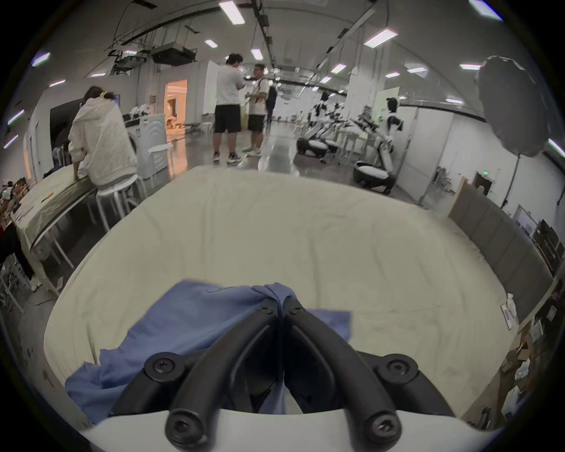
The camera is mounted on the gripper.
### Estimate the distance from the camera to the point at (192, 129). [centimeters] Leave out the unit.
519

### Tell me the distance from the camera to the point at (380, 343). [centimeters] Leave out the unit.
25

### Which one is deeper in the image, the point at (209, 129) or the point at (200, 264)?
point at (209, 129)

